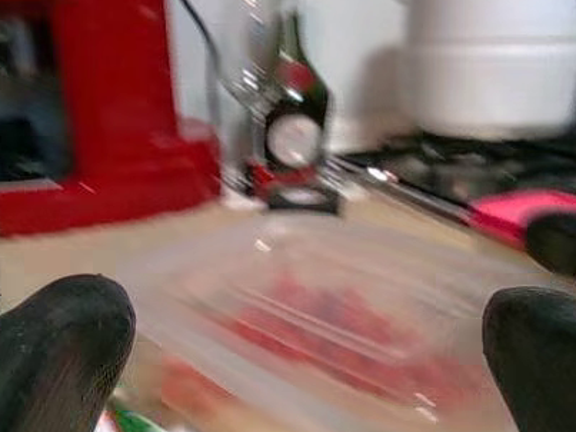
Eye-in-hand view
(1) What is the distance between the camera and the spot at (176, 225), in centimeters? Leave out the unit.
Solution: 48.7
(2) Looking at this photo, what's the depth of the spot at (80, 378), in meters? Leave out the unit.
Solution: 0.078
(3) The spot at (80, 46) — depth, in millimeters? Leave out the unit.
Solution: 455
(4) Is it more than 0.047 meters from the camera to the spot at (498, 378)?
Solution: yep
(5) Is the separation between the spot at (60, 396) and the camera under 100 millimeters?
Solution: yep
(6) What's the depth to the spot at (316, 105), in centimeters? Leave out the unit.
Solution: 64.6
